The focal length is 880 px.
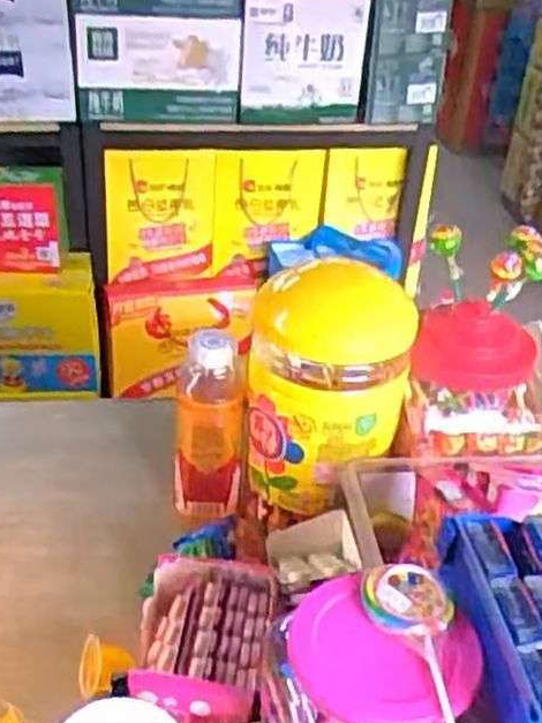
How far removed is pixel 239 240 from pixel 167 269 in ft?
0.640

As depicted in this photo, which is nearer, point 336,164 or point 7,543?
point 7,543

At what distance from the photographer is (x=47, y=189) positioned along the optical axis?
74.59 inches

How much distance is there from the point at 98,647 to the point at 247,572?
13.5 cm

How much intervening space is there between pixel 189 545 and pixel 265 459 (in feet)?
0.345

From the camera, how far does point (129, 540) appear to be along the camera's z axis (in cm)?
81.7

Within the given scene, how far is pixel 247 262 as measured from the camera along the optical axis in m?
2.247

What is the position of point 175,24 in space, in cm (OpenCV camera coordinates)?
(-20.0, -69.5, 189.8)

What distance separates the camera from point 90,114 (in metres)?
1.967

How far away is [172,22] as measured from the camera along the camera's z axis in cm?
187.5

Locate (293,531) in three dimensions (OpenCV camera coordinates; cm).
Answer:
(2.0, 15.2, 78.3)

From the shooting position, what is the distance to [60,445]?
0.956 m

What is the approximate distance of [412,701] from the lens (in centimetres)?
50.6

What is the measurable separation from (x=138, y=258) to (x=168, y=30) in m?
0.533

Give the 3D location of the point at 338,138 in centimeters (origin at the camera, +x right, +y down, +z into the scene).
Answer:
(15.4, -51.2, 212.0)

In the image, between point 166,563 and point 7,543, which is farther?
point 7,543

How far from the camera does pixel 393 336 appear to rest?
73.6 cm

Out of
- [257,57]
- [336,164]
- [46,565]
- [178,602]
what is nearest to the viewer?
[178,602]

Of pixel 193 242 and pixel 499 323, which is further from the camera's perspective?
pixel 193 242

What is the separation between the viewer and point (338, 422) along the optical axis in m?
0.738

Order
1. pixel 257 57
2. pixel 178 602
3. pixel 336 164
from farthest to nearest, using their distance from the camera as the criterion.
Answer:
pixel 336 164 → pixel 257 57 → pixel 178 602

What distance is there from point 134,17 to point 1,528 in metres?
1.340

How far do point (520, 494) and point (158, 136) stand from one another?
1.533 m
